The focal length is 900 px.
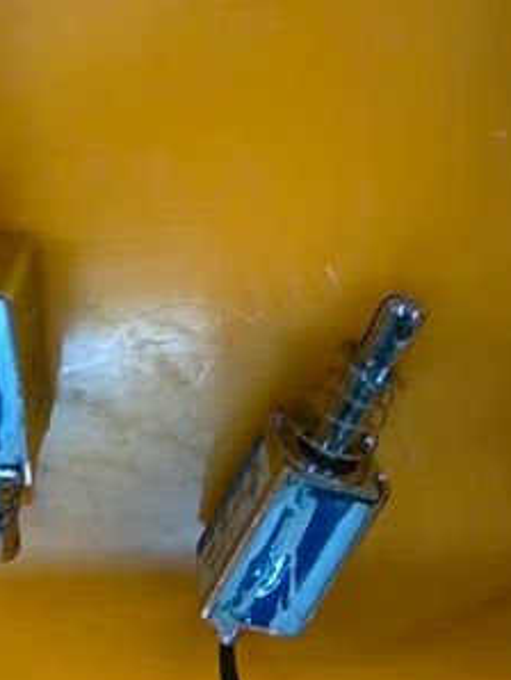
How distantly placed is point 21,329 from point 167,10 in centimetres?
4.0

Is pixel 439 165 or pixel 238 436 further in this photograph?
pixel 238 436

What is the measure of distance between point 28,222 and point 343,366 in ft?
0.15

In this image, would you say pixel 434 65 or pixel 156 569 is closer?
pixel 434 65

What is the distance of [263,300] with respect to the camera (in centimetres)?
11.5

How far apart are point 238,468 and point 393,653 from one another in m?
0.05

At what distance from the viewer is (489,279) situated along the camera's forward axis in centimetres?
11.3

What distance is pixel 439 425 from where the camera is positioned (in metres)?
0.13

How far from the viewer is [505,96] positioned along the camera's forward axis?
0.10 meters

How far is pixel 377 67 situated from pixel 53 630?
108 millimetres

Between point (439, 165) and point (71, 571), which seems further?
point (71, 571)

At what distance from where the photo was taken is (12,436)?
0.11 meters

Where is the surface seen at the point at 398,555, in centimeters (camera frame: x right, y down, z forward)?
(2.1, 3.3, 14.1)

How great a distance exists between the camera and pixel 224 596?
5.00 inches

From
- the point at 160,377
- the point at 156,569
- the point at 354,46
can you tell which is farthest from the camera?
the point at 156,569

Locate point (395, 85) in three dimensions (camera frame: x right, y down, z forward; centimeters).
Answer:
(1.5, -2.8, 9.9)

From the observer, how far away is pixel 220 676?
0.16 metres

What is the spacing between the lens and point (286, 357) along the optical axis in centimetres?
12.0

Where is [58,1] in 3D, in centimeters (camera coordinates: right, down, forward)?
(-2.1, -3.6, 9.3)

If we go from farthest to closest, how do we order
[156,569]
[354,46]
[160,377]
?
[156,569] > [160,377] > [354,46]

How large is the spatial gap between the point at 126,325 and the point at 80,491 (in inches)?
1.25

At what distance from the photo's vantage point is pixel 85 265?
0.11 m

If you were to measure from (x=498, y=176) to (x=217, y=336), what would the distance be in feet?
0.13
